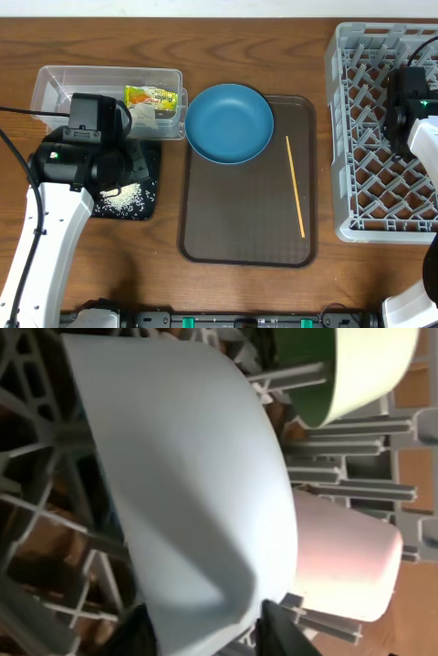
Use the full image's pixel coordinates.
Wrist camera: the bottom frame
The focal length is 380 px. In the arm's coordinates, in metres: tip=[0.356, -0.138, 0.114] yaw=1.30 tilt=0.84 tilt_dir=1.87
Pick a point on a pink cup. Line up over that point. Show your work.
Pink cup: at (347, 562)
Spot straight below the gripper: (198, 634)
Gap right in the picture ≈ 0.140 m
Gap up in the picture ≈ -0.004 m
Picture right, in the arm's axes = (cos(yaw), sin(yaw)) = (cos(1.30), sin(1.30)) = (0.267, 0.964)
Picture up, in the arm's axes = (-sin(yaw), cos(yaw)) = (-0.964, 0.267)
Move = gap right × picture right + gap up × picture up = 0.140 × (0.267, 0.964) + (-0.004) × (-0.964, 0.267) = (0.041, 0.134) m
New position = tip + move = (0.356, -0.138) + (0.041, 0.134) = (0.397, -0.004) m
Distance to move = √(0.041² + 0.134²) = 0.140 m
Lined up already (within 0.02 m)? 0.140 ≥ 0.02, so no
